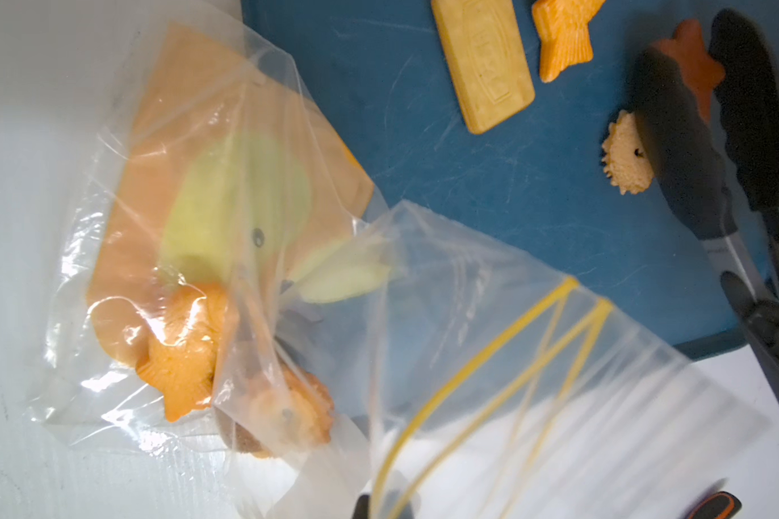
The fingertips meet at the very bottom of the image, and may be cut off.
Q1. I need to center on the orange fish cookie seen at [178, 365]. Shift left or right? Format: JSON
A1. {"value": "left"}

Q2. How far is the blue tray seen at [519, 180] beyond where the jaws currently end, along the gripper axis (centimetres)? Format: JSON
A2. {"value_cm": 14.1}

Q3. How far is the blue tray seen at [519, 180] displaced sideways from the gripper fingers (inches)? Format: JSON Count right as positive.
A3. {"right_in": 2.8}

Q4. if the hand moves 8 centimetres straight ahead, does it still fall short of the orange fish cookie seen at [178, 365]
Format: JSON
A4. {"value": false}

